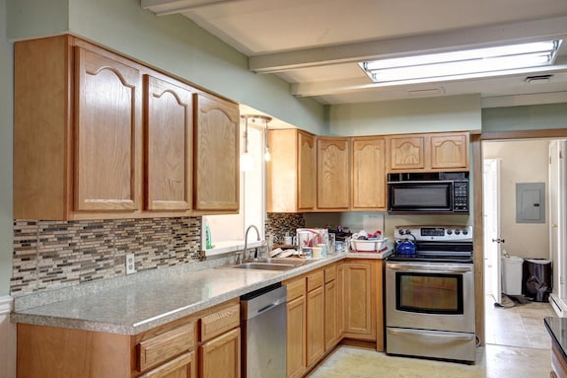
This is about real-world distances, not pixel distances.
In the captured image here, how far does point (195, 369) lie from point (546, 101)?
4.16m

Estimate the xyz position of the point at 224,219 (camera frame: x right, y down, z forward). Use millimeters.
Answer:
(-489, 253, 3940)

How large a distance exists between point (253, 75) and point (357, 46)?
2.62 ft

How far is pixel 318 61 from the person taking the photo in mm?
3278

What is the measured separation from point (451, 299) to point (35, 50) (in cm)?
367

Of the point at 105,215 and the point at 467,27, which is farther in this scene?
the point at 467,27

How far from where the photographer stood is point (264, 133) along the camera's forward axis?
4354 millimetres

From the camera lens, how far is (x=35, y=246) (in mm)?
2144

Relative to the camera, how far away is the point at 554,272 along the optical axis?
6572 millimetres

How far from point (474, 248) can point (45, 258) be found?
3.96 meters

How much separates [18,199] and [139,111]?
68 centimetres

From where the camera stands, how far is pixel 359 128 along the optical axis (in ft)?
16.2

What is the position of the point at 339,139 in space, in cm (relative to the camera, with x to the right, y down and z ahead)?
(58, -51, 493)

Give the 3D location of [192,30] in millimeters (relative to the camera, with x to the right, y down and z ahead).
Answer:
(-530, -926, 2787)

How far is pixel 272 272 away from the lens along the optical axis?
10.5 feet

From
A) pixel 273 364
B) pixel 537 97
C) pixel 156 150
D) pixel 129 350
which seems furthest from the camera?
pixel 537 97

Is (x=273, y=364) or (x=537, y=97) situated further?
(x=537, y=97)

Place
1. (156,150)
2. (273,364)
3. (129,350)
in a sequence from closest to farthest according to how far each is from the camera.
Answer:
(129,350)
(156,150)
(273,364)

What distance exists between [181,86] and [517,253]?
6.25 meters

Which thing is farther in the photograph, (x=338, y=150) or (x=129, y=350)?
(x=338, y=150)

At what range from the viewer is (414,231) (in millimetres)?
4898

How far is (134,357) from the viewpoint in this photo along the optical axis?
72.7 inches

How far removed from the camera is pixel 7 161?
2.07m
